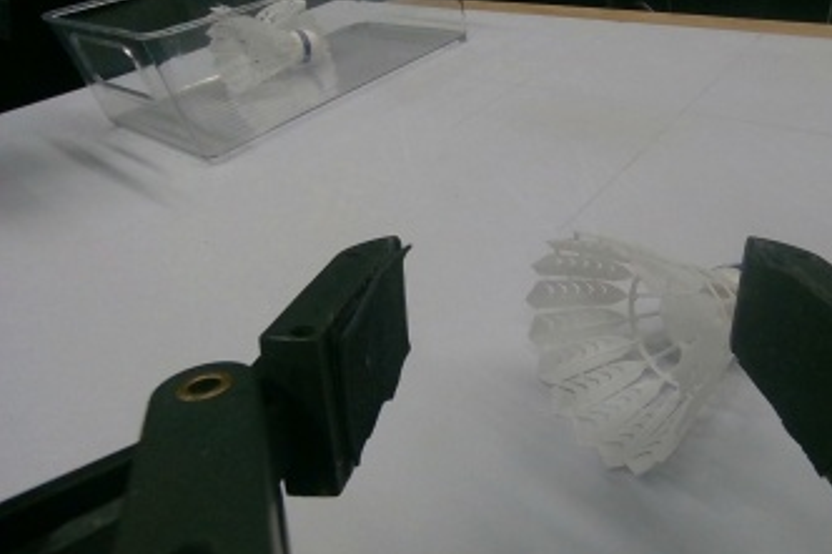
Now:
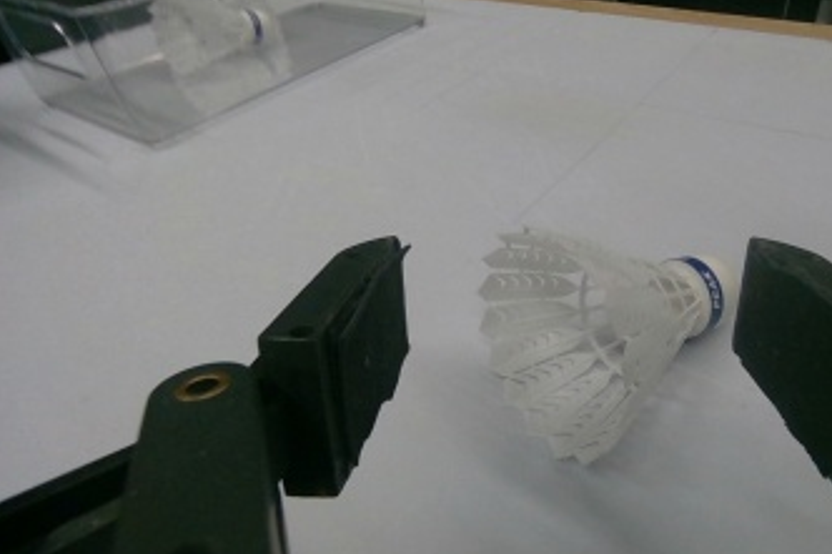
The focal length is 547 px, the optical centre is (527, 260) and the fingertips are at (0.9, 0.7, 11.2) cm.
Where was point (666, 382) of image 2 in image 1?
[720, 391]
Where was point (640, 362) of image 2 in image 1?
[695, 370]
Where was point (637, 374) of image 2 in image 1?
[692, 383]
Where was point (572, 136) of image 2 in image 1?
[616, 144]
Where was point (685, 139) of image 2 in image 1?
[729, 145]
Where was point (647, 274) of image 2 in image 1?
[700, 280]
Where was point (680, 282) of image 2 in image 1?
[732, 288]
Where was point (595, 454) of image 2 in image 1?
[647, 465]
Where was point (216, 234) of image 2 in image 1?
[269, 244]
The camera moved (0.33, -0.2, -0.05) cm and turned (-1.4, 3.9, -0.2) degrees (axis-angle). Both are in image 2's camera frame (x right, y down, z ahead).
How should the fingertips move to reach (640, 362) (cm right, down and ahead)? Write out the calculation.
Same point in image 1: (695, 370)
Lens distortion: small, but the parallax is too slight for a reliable depth
Depth by eye ≈ 13.0 cm
Right of the camera = (x - centre x) * depth / focal length = (640 - 527) * 13.0 / 547 = 2.7 cm
Down from the camera = (y - centre y) * depth / focal length = (362 - 260) * 13.0 / 547 = 2.4 cm
From the fingertips = (right, down, depth) - fingertips = (2.7, 2.4, 13.0) - (0.9, 0.7, 11.2) = (1.8, 1.7, 1.8) cm
Between the fingers? no
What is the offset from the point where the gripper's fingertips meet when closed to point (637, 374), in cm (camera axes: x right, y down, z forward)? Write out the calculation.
Same point in image 1: (692, 383)
Lens distortion: small
Corrected for the turn = (692, 383) rotated by (1.4, -3.9, 0.2) degrees = (651, 367)
Shift in x = 651 - 637 = 14 px
Pixels from centre = 651 - 527 = 124 px
Depth = (focal length * move right - pixels from centre * move ahead) / shift = (547 * 0.33 - 124 * (-0.05)) / 14 = (180.51 - (-6.2)) / 14 = 186.71 / 14 = 13.3 cm
Right of the camera = (x - centre x) * depth / focal length = (637 - 527) * 13.3 / 547 = 2.7 cm
Down from the camera = (y - centre y) * depth / focal length = (374 - 260) * 13.3 / 547 = 2.8 cm
From the fingertips = (right, down, depth) - fingertips = (2.7, 2.8, 13.3) - (0.9, 0.7, 11.2) = (1.8, 2.1, 2.1) cm
Between the fingers? no
